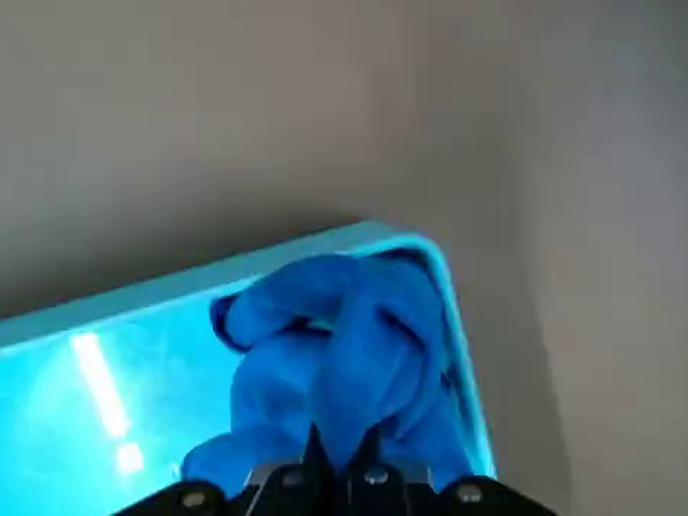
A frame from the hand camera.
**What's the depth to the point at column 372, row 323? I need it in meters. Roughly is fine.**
0.15

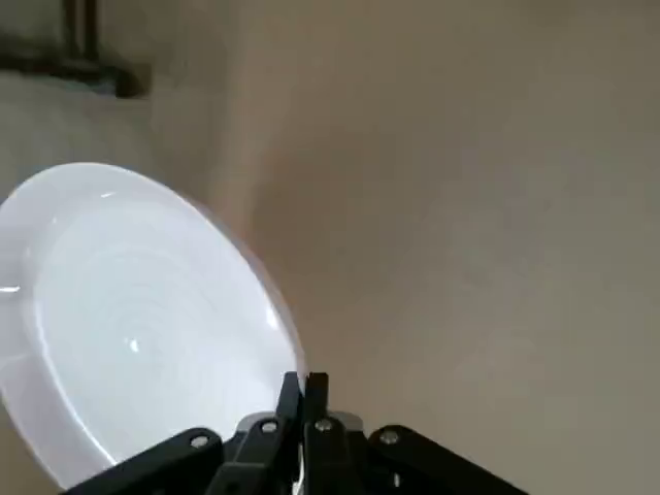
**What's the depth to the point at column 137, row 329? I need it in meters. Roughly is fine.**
0.19

